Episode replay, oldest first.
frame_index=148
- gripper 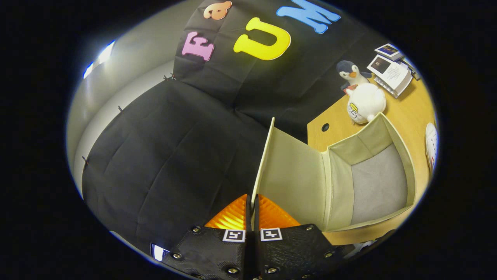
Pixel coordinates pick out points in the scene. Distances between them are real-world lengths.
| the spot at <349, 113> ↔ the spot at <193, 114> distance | 35.9 in |
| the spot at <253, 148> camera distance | 35.6 in |
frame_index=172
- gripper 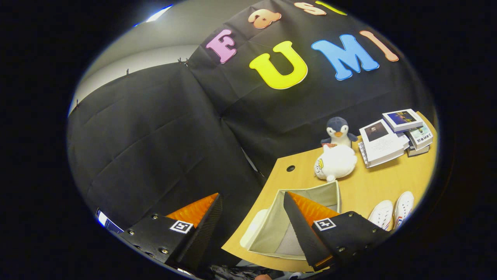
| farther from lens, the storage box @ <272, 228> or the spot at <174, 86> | the spot at <174, 86> |
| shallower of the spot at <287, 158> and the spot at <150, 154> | the spot at <150, 154> |
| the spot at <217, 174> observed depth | 35.1 in |
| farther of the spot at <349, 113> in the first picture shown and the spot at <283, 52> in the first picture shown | the spot at <283, 52> in the first picture shown |
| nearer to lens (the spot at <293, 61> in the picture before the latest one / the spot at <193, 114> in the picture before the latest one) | the spot at <293, 61> in the picture before the latest one |
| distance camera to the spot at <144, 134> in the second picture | 22.0 in |
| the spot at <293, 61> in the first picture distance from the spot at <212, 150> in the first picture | 31.2 in |
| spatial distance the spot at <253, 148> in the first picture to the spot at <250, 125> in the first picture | 8.0 in |
